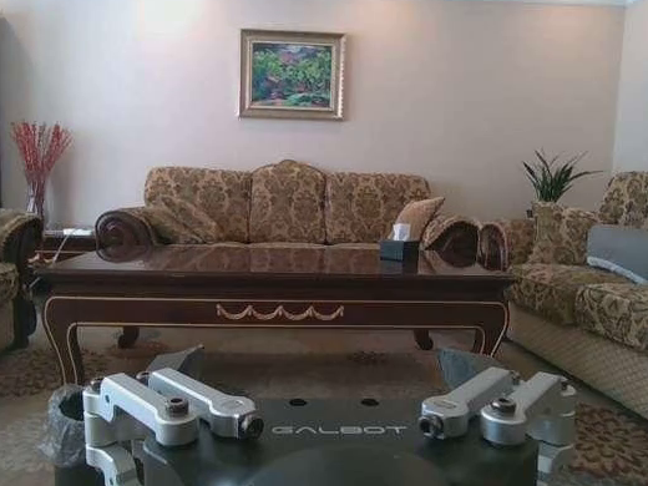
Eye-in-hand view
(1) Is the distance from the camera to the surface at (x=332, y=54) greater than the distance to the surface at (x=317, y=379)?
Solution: Yep.
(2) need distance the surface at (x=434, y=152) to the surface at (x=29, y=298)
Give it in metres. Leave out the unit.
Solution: 2.89
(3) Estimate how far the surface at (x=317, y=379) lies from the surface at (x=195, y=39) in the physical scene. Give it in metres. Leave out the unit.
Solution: 2.71
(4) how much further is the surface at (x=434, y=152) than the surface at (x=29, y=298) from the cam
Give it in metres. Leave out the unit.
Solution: 1.50
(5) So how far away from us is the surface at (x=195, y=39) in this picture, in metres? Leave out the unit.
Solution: 3.53
